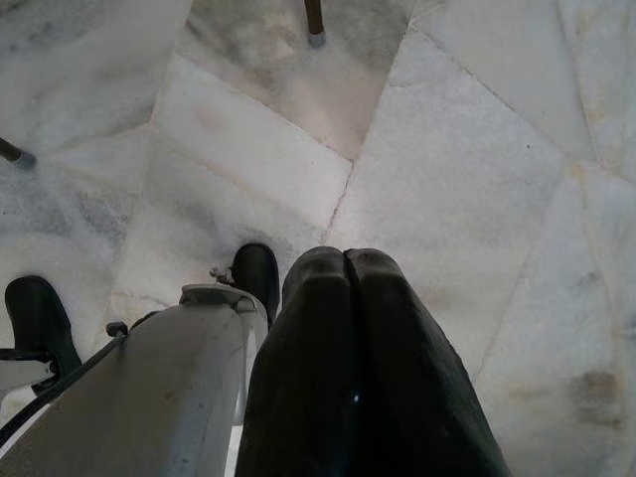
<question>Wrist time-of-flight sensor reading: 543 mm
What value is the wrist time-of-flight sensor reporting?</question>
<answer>The wrist time-of-flight sensor is reporting 543 mm.</answer>
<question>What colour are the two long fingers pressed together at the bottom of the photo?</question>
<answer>Black</answer>
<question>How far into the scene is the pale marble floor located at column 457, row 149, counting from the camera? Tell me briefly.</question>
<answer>Roughly 641 mm from the viewpoint.</answer>
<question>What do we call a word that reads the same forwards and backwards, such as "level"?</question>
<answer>A word that reads the same in both directions is called a palindrome.</answer>
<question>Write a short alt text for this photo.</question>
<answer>A robot gripper's view looking down at a stone-tiled floor, with furniture leg tips at the edge.</answer>
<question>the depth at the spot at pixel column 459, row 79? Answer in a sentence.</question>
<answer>That's 632 mm.</answer>
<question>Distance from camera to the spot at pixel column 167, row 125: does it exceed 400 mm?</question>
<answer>yep</answer>
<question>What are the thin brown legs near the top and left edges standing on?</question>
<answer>The thin brown legs are standing on the stone-tiled floor.</answer>
